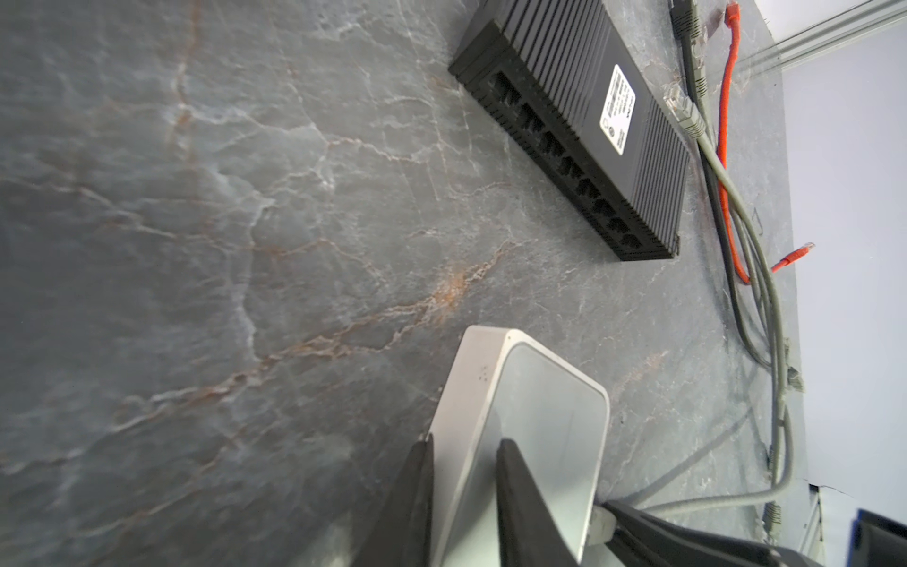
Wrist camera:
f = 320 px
Shifting the gripper to the camera's left: is that moving closer to the plug?
no
Turn the image upside down: which of the white switch near (541, 408) or the plug would now appear higher?
the plug
Suppose the left side of the image were blacked out. Would the plug be hidden?
no
